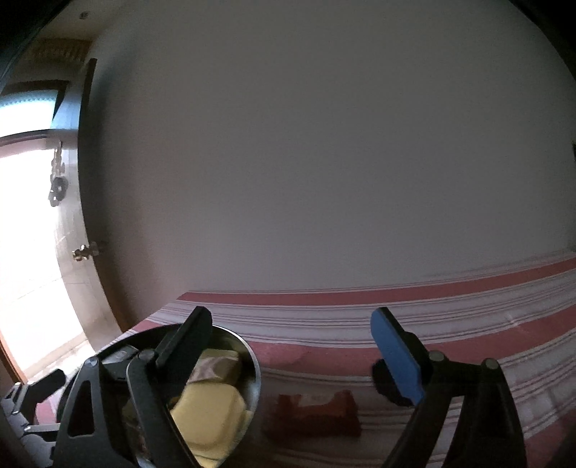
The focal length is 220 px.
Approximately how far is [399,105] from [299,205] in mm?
284

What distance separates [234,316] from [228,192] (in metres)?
0.272

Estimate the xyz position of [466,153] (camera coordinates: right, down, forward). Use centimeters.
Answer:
(33.6, -17.7, 29.5)

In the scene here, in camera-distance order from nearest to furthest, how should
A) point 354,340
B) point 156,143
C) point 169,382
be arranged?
point 169,382, point 354,340, point 156,143

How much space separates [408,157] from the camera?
13.47 inches

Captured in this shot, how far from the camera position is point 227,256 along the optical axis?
53.4 cm

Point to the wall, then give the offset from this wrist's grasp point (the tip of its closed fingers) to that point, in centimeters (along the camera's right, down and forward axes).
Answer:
[323, 162], offset (6.2, -19.6, 26.8)

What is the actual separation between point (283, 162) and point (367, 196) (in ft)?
0.578

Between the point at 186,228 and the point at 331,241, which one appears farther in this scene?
the point at 186,228

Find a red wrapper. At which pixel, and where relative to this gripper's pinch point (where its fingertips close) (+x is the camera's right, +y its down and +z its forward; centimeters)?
[316,414], offset (2.5, 12.8, 4.3)

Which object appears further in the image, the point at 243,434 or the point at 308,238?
the point at 308,238

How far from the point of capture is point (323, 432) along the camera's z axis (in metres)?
0.150

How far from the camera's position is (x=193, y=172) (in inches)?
19.71

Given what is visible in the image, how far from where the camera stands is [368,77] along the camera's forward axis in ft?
1.030

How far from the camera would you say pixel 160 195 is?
1.839ft

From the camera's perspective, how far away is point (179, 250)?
23.07 inches

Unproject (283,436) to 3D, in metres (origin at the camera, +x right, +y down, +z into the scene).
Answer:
(-0.006, 0.177, 0.153)

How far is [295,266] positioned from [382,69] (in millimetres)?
454

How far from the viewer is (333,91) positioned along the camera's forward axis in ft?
1.135
